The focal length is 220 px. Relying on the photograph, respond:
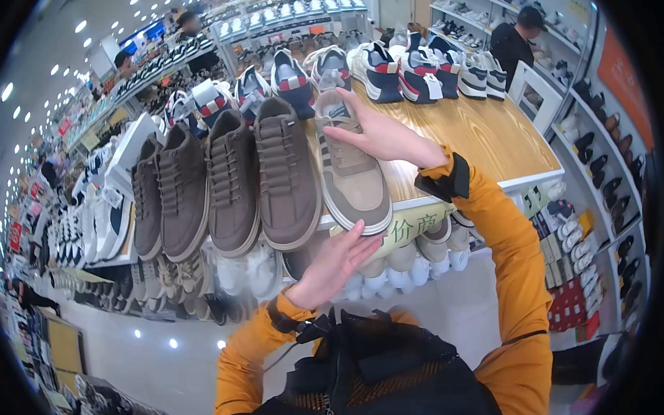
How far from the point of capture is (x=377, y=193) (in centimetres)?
31.1

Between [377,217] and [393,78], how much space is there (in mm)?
359

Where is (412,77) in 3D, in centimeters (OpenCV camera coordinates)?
(20.5, -32.3, 46.4)

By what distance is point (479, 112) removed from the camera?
479mm

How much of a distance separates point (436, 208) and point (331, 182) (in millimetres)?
195

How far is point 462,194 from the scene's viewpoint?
0.238 meters

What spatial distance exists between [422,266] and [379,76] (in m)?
0.828

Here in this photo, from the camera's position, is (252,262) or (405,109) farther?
(252,262)

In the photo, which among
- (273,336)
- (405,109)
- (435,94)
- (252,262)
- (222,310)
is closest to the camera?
(273,336)

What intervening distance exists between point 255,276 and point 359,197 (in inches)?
18.47

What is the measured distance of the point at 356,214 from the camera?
12.36 inches

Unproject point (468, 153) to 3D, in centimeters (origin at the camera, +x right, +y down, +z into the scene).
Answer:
(30.2, -11.7, 41.3)

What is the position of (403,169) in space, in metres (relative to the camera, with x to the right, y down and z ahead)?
(0.137, -0.072, 0.409)

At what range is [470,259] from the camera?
1.018 meters

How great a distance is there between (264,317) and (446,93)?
2.174 feet

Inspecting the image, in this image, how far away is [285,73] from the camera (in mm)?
478

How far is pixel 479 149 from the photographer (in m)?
0.416

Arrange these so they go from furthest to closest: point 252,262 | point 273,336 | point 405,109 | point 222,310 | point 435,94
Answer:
point 222,310 → point 252,262 → point 405,109 → point 435,94 → point 273,336

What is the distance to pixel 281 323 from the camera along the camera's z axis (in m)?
0.298

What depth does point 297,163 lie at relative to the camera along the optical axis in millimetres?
347

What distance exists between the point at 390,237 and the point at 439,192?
0.122 metres

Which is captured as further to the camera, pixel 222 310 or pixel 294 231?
pixel 222 310
